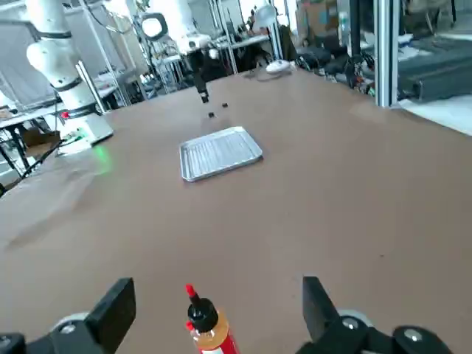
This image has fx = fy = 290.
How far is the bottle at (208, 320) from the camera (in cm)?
24.3
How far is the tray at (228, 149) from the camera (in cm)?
75.9
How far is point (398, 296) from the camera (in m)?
0.310
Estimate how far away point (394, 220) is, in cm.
40.7
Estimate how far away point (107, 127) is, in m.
1.203
